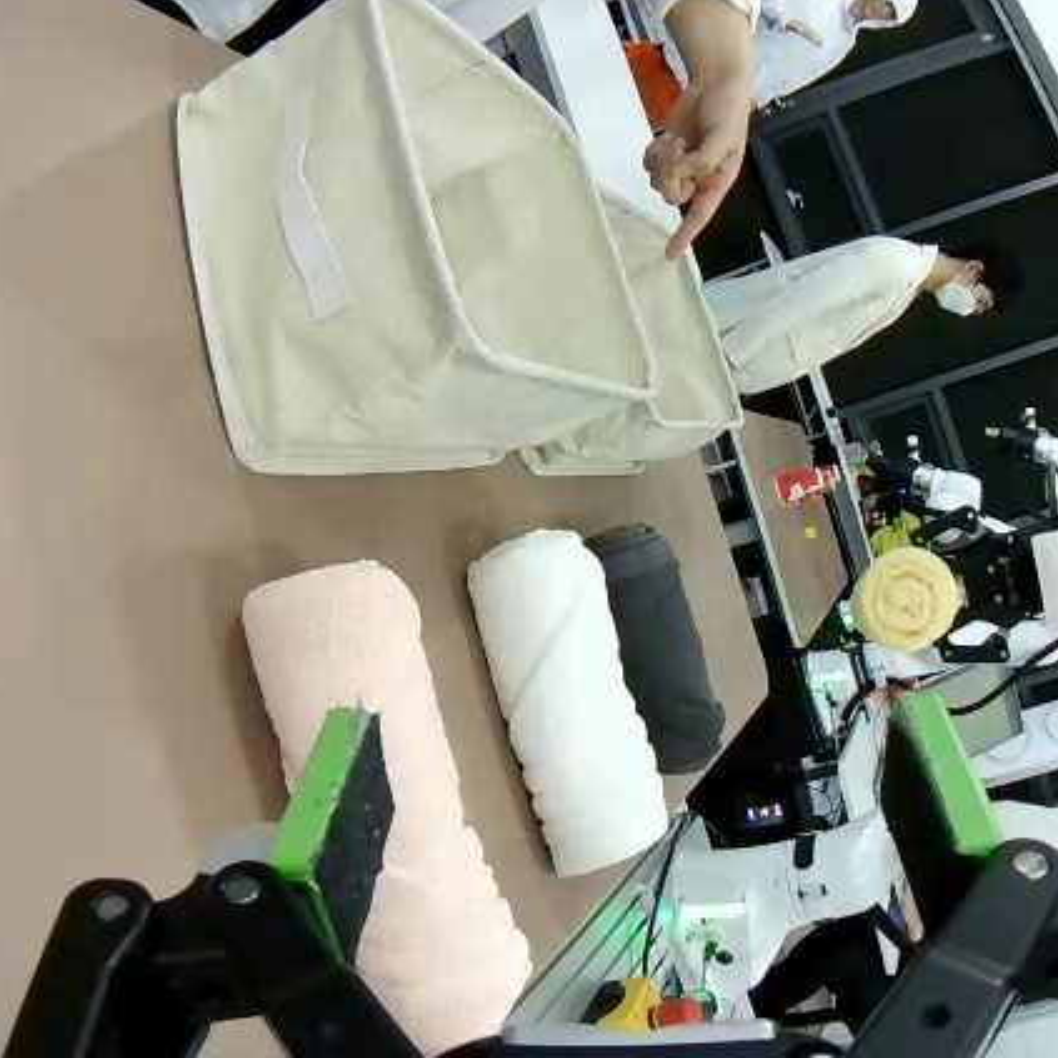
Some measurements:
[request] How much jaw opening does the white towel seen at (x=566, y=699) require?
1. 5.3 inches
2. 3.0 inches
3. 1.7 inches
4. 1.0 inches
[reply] 2.
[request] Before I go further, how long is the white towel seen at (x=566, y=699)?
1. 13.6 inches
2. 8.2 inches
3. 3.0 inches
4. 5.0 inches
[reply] 2.
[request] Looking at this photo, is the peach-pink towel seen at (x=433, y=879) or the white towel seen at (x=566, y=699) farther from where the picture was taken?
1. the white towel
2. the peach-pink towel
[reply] 1.
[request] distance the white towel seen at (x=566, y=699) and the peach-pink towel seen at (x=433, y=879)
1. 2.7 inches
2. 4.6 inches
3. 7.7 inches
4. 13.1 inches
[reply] 3.
